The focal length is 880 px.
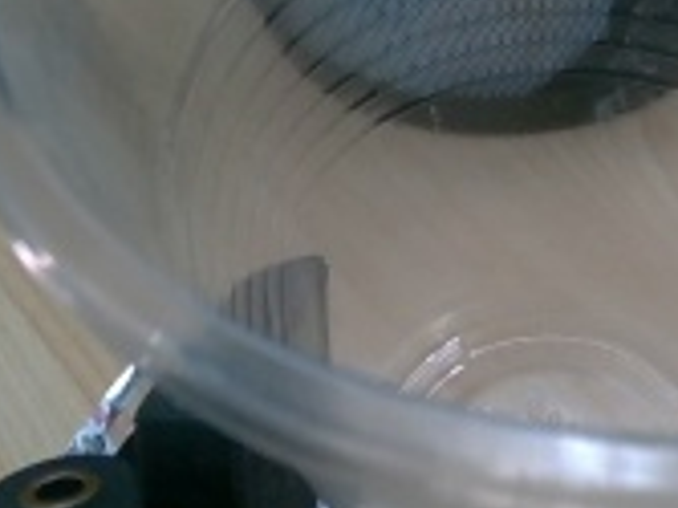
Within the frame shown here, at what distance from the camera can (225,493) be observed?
75 millimetres

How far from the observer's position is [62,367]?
0.841 feet

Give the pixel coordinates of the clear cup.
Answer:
(635,396)

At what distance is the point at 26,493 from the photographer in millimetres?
72

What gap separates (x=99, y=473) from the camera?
7.4 centimetres

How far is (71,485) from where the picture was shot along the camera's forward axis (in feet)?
0.244
